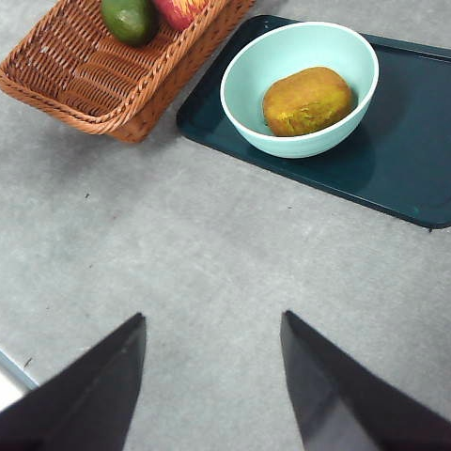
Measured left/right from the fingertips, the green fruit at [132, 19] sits 81 mm left.
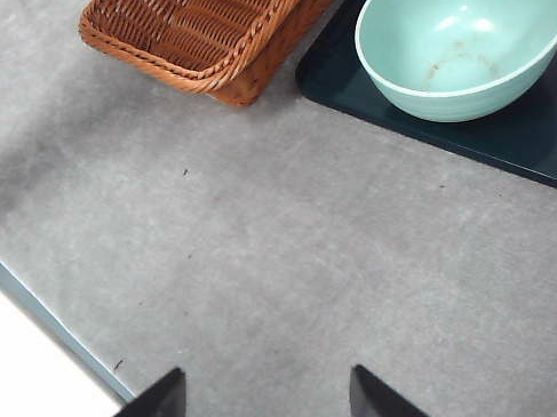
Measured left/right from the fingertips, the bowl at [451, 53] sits 127 mm right.
